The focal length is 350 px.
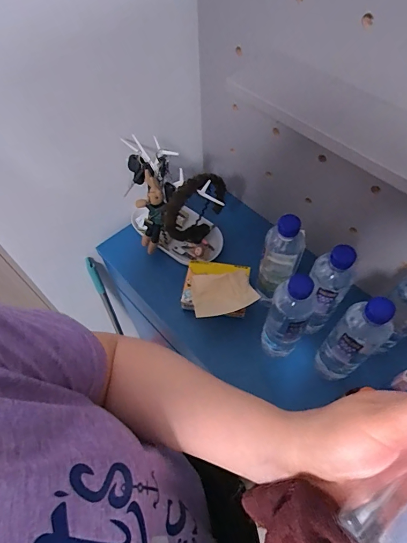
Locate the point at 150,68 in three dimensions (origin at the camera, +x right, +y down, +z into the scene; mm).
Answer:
(-90, -345, 596)

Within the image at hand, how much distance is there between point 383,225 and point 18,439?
60.1 centimetres

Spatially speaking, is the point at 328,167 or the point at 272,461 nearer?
the point at 272,461

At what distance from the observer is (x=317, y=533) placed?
195 millimetres

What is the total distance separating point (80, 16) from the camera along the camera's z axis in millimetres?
379

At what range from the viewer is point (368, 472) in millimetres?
201

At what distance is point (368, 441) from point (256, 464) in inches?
3.32

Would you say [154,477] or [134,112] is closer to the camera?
[154,477]

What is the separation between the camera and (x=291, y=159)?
658 mm

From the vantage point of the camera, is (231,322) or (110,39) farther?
(231,322)

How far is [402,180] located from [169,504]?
0.43 metres

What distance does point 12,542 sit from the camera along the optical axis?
171mm

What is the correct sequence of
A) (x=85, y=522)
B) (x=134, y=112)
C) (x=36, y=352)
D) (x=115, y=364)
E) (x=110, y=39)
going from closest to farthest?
1. (x=85, y=522)
2. (x=36, y=352)
3. (x=115, y=364)
4. (x=110, y=39)
5. (x=134, y=112)

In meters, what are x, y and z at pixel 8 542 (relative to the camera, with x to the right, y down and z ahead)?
(-0.097, 0.135, 0.170)

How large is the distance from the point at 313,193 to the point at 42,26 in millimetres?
500

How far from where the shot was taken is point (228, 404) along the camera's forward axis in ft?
0.93

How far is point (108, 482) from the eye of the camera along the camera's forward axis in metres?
0.22

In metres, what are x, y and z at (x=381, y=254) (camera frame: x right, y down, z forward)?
(0.315, -0.031, 0.626)

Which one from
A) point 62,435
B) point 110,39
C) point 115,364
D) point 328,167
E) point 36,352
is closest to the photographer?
point 62,435

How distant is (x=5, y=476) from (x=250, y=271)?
567 millimetres

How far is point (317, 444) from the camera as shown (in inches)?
8.44

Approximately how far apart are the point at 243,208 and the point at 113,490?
0.71m

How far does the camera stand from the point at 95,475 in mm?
220
